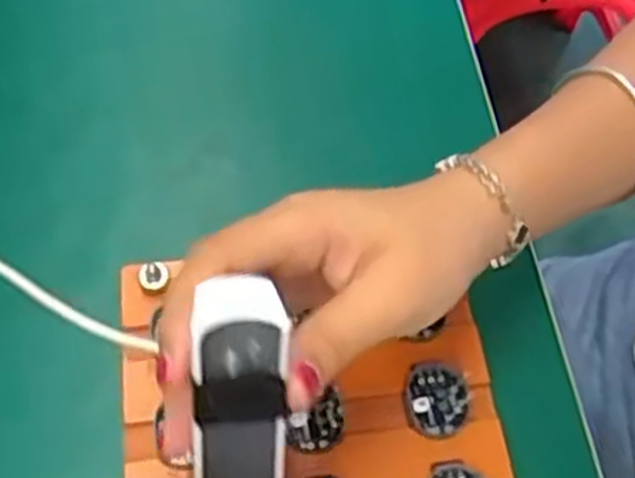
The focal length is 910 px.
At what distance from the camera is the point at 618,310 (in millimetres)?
515

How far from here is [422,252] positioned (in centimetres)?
31.2

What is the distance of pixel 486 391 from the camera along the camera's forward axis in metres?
0.386

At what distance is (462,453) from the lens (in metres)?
0.371

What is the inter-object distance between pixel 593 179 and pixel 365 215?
0.116 m

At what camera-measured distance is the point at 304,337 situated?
0.943ft

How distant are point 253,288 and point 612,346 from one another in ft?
0.987

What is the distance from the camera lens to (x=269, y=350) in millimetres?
265

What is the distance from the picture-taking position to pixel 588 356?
1.681 feet

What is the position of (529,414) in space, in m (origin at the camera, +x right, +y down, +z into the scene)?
(0.089, 0.073, 0.395)

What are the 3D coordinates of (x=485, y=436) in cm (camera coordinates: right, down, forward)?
(6.7, 7.7, 37.4)

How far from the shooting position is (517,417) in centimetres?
39.3

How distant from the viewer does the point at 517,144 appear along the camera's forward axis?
352 mm

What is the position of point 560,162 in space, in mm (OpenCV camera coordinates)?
(96, -30, 358)
